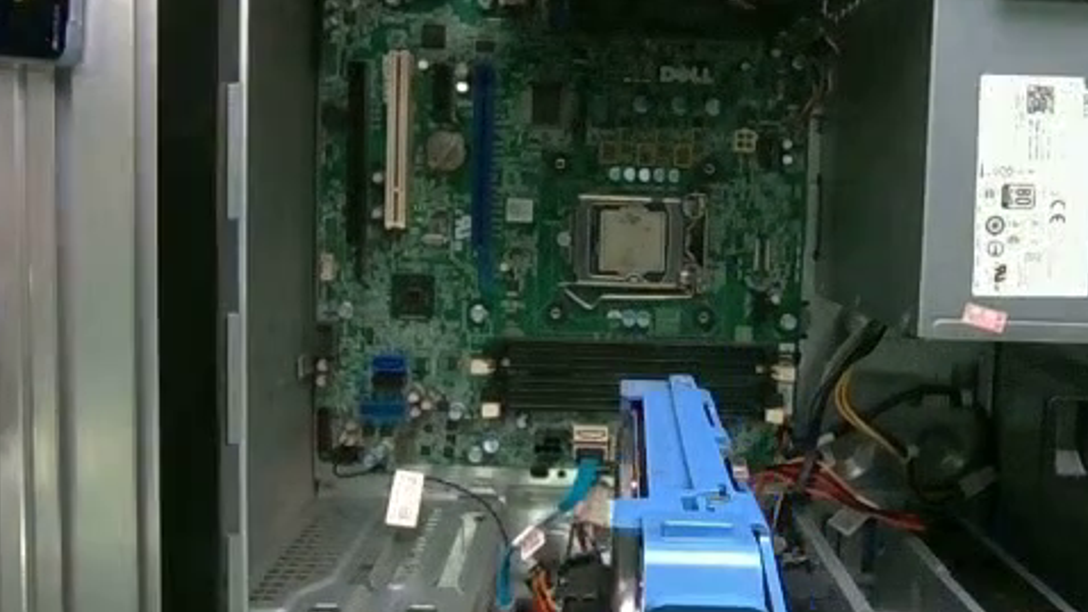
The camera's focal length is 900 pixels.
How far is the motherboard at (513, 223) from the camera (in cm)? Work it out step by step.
Physical size ~ 24.1 cm
Endpoints: (319, 217), (803, 234)
Size in pixels = sqrt((803 - 319)**2 + (234 - 217)**2) = 484 px
Distance = focal length * physical size / size in pixels = 900 * 24.1 / 484 = 44.8 cm
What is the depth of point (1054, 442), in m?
0.324
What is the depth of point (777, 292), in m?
0.450
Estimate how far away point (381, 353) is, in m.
0.449
